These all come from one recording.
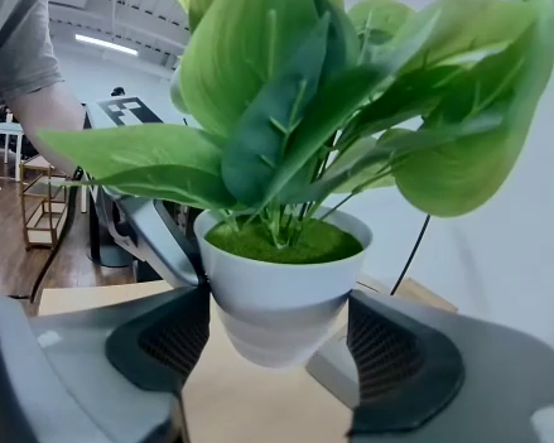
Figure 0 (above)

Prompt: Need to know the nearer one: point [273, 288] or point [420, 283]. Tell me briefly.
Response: I'd say point [273, 288].

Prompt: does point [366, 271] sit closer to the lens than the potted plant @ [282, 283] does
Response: no

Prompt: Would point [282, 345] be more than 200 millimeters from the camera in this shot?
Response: no

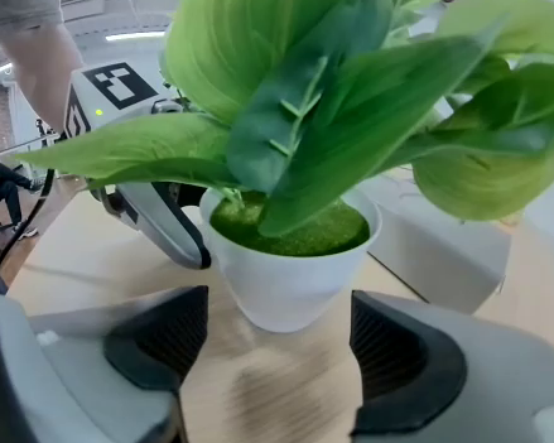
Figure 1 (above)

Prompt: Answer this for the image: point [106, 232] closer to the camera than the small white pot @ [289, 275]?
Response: no

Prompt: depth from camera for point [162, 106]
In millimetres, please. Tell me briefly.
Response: Depth: 120 millimeters.

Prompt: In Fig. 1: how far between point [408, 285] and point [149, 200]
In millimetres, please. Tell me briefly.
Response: About 220 millimeters.

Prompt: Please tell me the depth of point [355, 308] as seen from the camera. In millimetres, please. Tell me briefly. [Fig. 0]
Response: Depth: 80 millimeters.

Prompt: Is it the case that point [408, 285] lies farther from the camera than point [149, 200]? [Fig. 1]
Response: yes

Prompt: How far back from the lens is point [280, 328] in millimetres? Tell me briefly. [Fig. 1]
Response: Looks like 124 millimeters.

